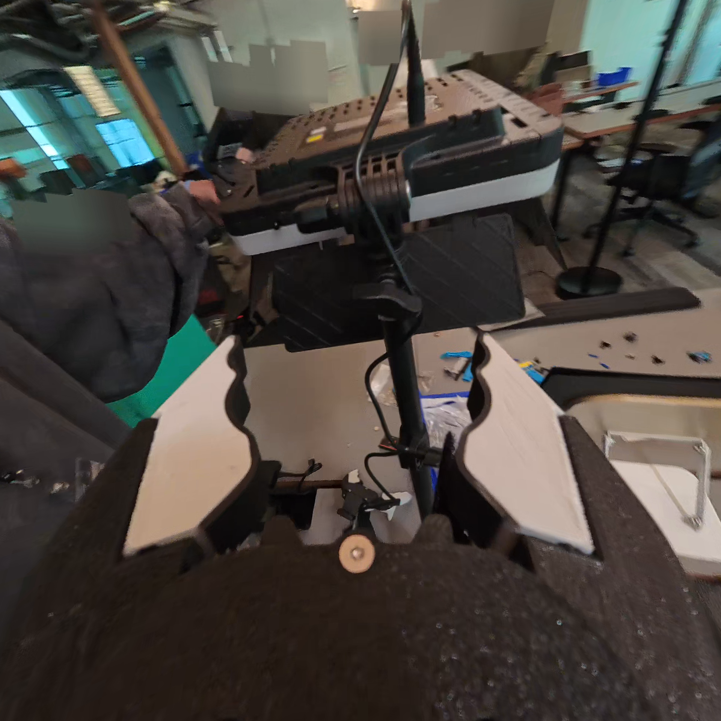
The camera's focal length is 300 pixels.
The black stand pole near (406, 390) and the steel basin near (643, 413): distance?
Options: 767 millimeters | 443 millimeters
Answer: 443 millimeters
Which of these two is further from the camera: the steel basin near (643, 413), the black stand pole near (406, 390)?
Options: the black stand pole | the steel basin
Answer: the steel basin
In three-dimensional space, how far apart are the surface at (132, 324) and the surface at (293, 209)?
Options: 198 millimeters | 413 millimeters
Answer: 413 millimeters
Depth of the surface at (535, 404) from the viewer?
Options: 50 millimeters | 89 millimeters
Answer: 89 millimeters
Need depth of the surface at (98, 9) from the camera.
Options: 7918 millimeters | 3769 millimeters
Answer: 3769 millimeters
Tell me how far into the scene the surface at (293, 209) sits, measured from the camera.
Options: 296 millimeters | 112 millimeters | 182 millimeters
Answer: 182 millimeters
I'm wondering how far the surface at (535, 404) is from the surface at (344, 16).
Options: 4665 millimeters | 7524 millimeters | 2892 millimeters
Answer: 7524 millimeters
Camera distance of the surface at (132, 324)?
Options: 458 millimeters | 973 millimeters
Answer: 458 millimeters
